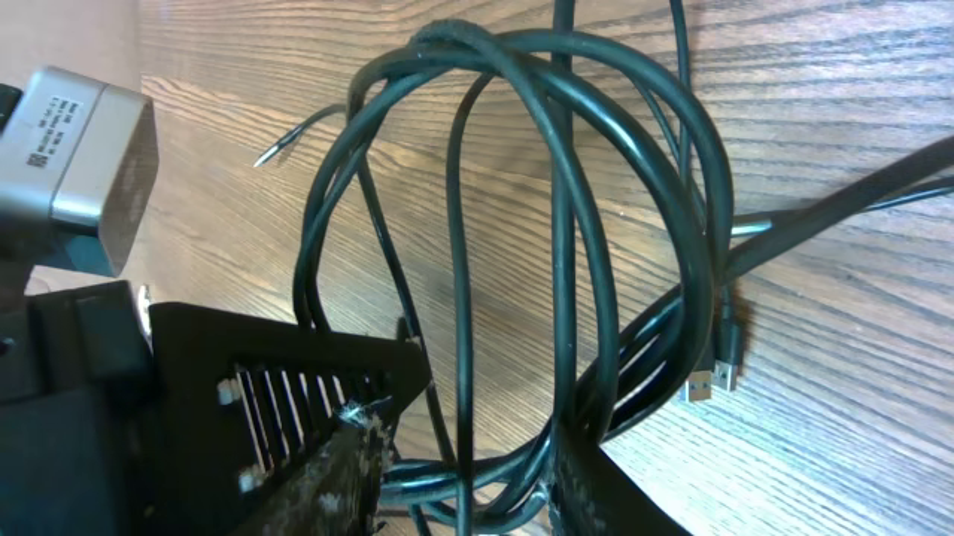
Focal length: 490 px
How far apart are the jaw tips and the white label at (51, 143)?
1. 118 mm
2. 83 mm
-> 1
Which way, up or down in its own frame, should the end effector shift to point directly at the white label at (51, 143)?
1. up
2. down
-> 1
